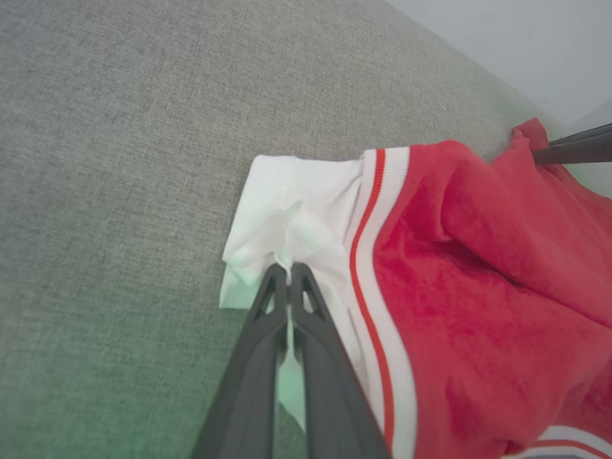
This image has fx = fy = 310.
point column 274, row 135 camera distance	148 mm
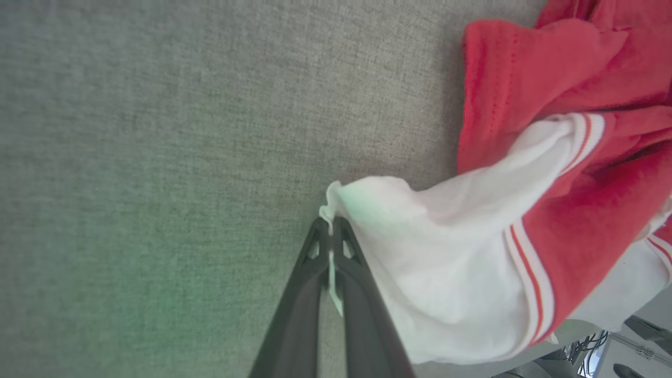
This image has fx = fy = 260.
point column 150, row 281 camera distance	81 mm
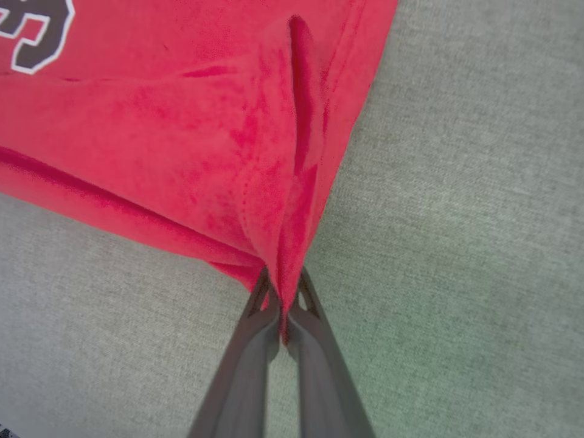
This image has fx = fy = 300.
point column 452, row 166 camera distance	117 mm
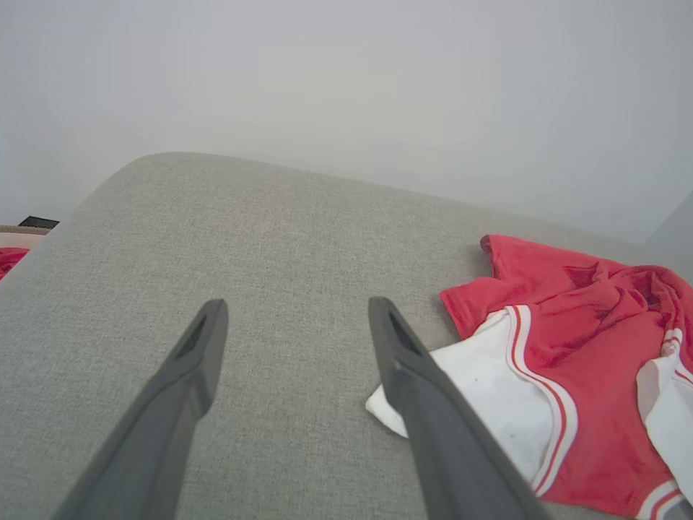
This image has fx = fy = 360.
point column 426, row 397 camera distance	73 mm
